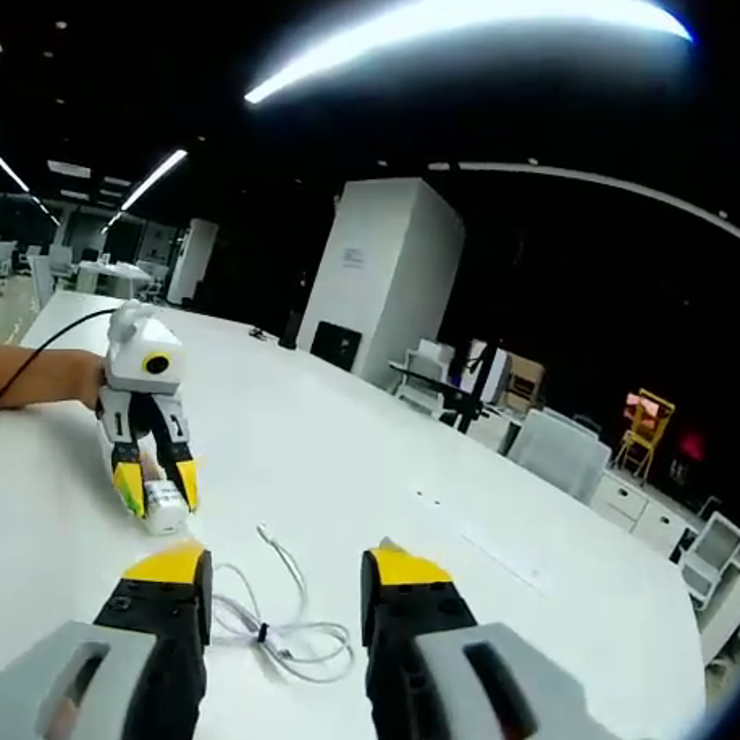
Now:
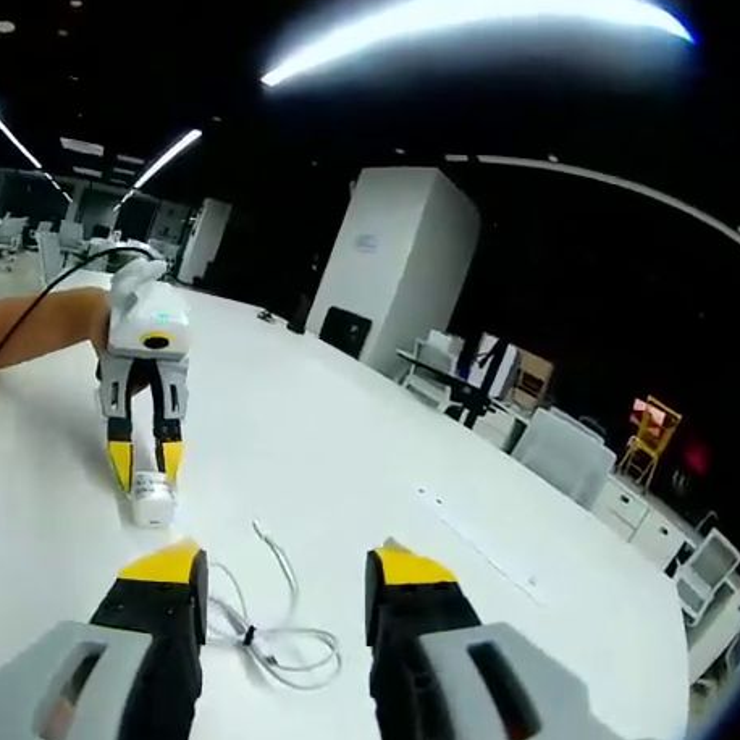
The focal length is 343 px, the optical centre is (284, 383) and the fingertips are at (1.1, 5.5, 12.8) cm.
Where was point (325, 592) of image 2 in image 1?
[333, 588]
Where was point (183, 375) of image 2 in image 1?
[179, 407]
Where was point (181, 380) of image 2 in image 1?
[179, 411]
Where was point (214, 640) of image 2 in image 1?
[227, 638]
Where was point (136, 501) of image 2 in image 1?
[149, 511]
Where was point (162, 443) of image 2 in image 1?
[175, 463]
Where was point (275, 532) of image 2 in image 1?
[280, 536]
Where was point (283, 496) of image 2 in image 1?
[286, 502]
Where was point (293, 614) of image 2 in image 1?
[304, 610]
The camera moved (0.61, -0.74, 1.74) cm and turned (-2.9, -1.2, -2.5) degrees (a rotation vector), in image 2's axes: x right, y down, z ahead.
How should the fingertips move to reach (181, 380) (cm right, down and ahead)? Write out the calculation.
Match in image 1: (179, 411)
Lens distortion: small
Corrected for the turn = (179, 411) rotated by (2.9, 1.2, 2.5) degrees = (186, 389)
Parallax in y = 389 - 380 = 9 px, too small to triangulate
Depth ~ 32.6 cm
Right of the camera ~ -10.1 cm
Down from the camera ~ -0.3 cm
Offset = (right, down, depth) - fingertips = (-10.1, -0.3, 32.6) - (1.1, 5.5, 12.8) = (-11.2, -5.8, 19.8) cm
Would closing now pinch that exact spot? no
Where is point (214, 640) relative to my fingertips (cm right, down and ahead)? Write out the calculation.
Match in image 1: (227, 638)
Lens distortion: too large to triangulate
Depth ~ 17.9 cm
Right of the camera ~ -4.7 cm
Down from the camera ~ 17.3 cm
Offset = (right, down, depth) - fingertips = (-4.7, 17.3, 17.9) - (1.1, 5.5, 12.8) = (-5.8, 11.8, 5.1) cm
Would closing now pinch that exact spot? no
